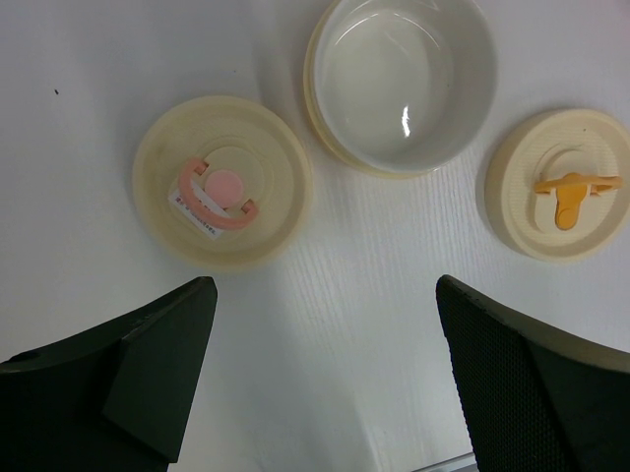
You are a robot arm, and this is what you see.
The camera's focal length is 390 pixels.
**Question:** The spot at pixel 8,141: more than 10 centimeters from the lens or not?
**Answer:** Yes.

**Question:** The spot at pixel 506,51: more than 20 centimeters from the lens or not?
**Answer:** Yes.

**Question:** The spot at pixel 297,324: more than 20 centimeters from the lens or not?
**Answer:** Yes.

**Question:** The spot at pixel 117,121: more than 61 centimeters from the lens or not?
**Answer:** No.

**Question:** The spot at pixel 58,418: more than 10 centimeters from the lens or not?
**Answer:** No.

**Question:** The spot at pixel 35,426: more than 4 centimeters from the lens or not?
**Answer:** Yes.

